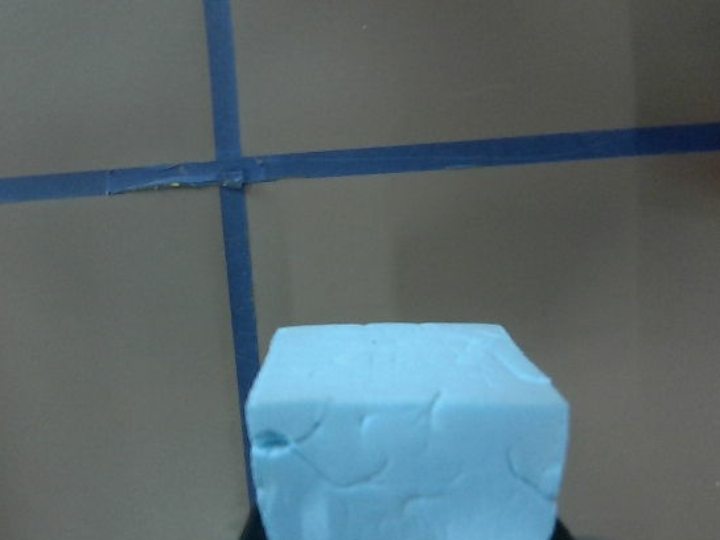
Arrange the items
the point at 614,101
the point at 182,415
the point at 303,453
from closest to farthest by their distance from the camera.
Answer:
the point at 303,453, the point at 614,101, the point at 182,415

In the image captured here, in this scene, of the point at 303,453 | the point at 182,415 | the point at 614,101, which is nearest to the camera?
the point at 303,453

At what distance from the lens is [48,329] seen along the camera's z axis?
250 millimetres

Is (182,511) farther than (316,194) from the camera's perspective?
Yes

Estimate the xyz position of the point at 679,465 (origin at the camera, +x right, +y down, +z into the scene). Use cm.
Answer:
(12.3, 7.5, 23.7)

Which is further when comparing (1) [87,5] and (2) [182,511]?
(2) [182,511]

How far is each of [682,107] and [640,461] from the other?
0.436 feet

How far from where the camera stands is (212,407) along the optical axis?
249 mm

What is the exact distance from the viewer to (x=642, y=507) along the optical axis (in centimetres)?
24.0

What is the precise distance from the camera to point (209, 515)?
255 millimetres

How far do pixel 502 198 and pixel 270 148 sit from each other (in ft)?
0.293

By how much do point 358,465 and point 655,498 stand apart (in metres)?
0.177

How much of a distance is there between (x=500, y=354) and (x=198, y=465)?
0.531ft

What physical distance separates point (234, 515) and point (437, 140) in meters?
0.173

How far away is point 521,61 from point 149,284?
0.164 meters

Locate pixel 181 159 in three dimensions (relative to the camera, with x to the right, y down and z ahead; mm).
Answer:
(-69, -43, 237)

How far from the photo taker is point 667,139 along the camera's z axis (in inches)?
8.76

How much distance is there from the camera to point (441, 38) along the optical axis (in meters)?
0.225

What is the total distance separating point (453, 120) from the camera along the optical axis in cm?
22.8

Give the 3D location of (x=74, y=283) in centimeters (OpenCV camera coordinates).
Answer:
(-11.5, 0.5, 24.7)

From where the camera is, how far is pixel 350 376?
0.413 ft

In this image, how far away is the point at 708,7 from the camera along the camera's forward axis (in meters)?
0.216

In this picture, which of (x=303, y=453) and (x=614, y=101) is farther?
(x=614, y=101)
